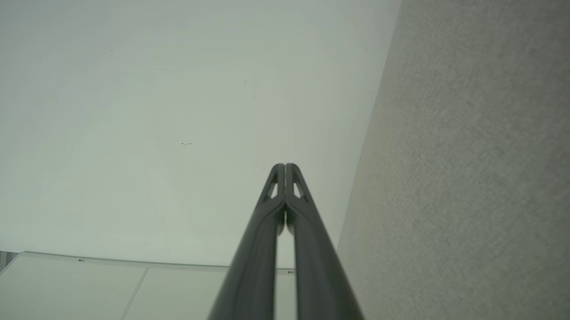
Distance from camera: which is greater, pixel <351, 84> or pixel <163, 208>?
Pixel <163, 208>
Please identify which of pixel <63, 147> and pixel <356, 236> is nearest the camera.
Pixel <356, 236>
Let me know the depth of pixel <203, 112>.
24.7 inches
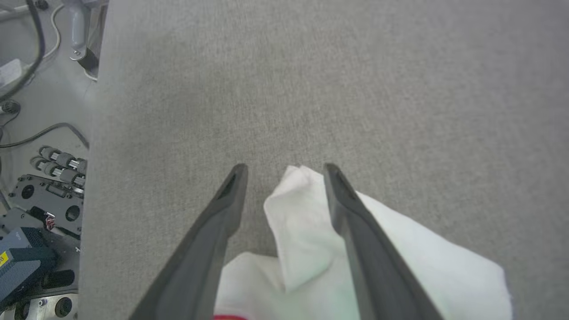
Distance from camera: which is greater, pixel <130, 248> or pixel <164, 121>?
Pixel <164, 121>
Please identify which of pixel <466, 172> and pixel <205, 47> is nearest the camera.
Pixel <466, 172>
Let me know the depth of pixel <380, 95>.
5.7 inches
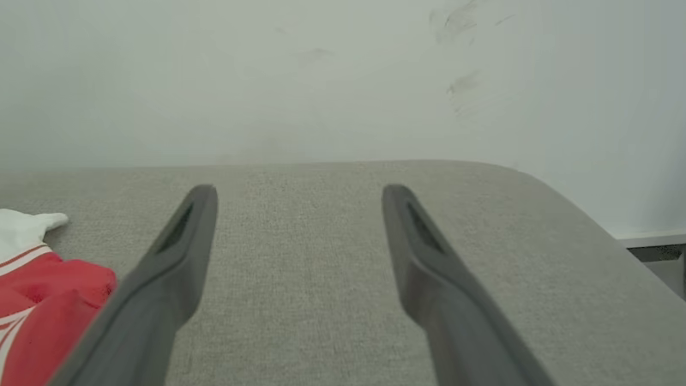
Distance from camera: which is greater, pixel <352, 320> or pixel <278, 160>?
Pixel <278, 160>
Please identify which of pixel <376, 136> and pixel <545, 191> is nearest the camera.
Pixel <545, 191>
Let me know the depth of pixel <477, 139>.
26.5 inches
